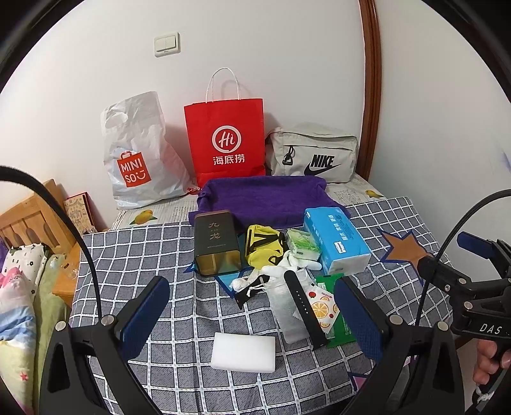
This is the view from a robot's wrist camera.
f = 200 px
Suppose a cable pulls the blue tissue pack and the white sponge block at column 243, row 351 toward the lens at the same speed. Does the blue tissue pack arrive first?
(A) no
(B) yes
A
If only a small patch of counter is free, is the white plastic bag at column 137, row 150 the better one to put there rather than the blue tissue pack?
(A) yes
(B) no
B
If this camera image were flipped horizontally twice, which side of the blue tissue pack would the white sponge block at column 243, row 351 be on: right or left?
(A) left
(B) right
A
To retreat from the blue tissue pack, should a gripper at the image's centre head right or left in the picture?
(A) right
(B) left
B
